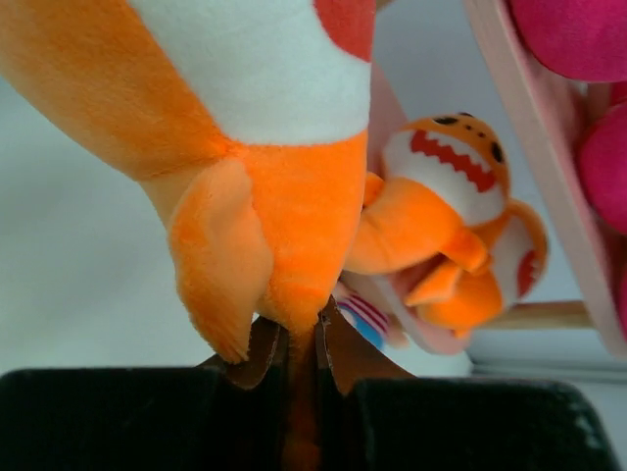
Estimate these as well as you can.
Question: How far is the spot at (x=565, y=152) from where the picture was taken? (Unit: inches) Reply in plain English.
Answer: The spot at (x=565, y=152) lies at roughly 9.5 in from the camera.

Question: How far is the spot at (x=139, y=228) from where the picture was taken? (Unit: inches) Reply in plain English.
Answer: The spot at (x=139, y=228) lies at roughly 16.0 in from the camera.

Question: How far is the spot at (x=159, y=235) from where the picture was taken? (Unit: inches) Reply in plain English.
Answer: The spot at (x=159, y=235) lies at roughly 16.5 in from the camera.

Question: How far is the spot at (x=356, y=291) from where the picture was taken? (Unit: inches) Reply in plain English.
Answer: The spot at (x=356, y=291) lies at roughly 19.7 in from the camera.

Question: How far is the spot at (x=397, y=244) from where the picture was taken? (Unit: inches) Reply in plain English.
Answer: The spot at (x=397, y=244) lies at roughly 12.2 in from the camera.

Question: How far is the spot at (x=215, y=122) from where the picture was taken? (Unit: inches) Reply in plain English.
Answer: The spot at (x=215, y=122) lies at roughly 3.6 in from the camera.

